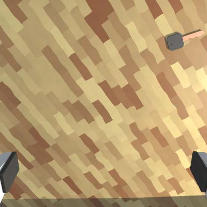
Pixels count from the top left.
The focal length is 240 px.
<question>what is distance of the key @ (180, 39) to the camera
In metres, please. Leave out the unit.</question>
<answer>0.371</answer>
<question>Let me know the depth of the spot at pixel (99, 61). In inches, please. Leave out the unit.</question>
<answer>15.4</answer>
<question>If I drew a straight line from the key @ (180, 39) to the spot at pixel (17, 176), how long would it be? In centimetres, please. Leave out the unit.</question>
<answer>39.5</answer>
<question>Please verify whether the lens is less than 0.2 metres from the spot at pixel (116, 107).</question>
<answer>no</answer>
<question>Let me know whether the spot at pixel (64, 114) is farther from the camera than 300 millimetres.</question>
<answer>yes</answer>
